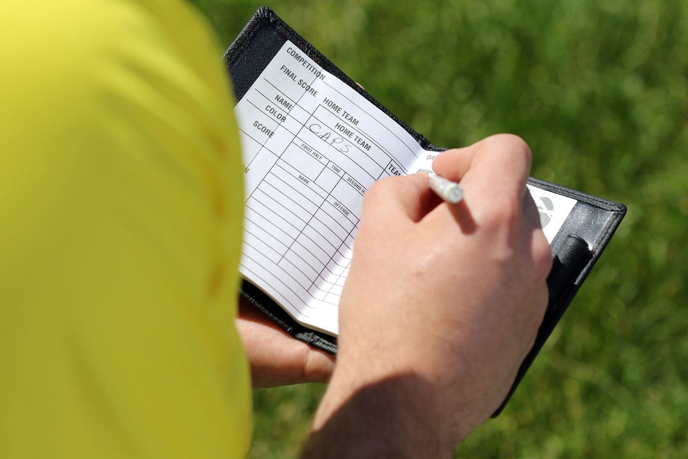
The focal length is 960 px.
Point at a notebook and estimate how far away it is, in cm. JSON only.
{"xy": [334, 181], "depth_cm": 42.7}
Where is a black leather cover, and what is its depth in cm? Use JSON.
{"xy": [564, 246], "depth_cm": 40.6}
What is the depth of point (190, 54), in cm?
25.8
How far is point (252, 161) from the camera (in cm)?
43.0
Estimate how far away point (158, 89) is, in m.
0.251
